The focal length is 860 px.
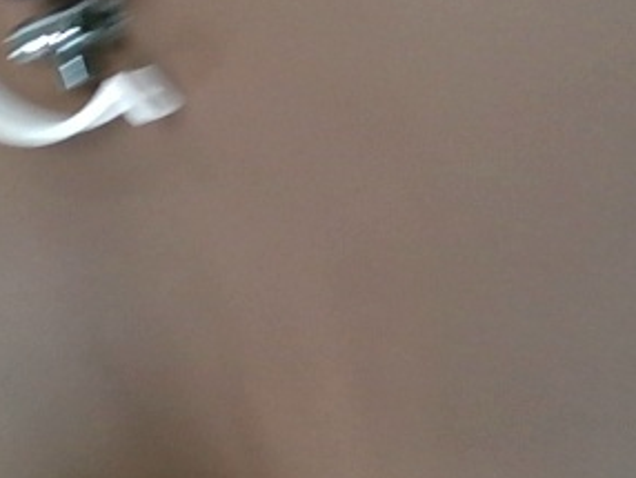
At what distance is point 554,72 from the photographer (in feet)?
1.073

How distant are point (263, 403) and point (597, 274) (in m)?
0.183

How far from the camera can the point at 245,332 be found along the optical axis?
435 millimetres

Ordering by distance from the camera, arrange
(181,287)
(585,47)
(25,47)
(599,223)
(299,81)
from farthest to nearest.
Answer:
(181,287)
(25,47)
(299,81)
(599,223)
(585,47)

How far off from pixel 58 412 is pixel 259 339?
0.555 feet

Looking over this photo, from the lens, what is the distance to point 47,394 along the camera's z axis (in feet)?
1.712

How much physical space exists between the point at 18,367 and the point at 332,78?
0.292 metres

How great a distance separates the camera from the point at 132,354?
0.476 metres

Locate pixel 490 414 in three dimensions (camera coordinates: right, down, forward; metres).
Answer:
(0.075, 0.078, 0.394)

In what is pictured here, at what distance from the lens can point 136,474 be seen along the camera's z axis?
0.514 meters

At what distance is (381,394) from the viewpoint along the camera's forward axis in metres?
0.415

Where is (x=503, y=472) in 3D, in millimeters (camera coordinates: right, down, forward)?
(83, 107, 404)

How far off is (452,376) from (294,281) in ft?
0.275

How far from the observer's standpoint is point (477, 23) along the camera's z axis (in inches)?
13.05

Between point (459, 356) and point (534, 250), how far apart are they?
0.206 feet

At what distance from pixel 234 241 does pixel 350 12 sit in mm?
125

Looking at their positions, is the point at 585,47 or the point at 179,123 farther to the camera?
the point at 179,123

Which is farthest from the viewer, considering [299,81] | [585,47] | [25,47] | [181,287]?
[181,287]

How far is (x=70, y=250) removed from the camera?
466 mm

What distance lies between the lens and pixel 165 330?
1.502 feet

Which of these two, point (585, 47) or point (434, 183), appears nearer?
point (585, 47)

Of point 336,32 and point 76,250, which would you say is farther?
point 76,250

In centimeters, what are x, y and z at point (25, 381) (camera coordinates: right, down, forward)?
(-18.5, 9.0, 52.5)
